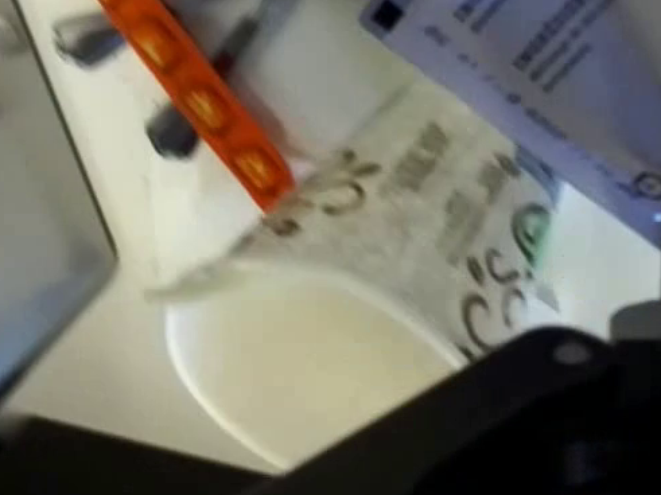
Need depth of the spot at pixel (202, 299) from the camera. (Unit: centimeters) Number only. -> 22.7
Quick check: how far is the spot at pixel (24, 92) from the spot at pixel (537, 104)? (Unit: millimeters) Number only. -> 278
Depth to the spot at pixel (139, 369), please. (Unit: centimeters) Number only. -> 51.7
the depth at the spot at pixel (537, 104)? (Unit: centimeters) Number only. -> 15.3
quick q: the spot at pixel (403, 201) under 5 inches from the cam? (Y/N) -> N
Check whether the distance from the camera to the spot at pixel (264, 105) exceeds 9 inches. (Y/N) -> Y
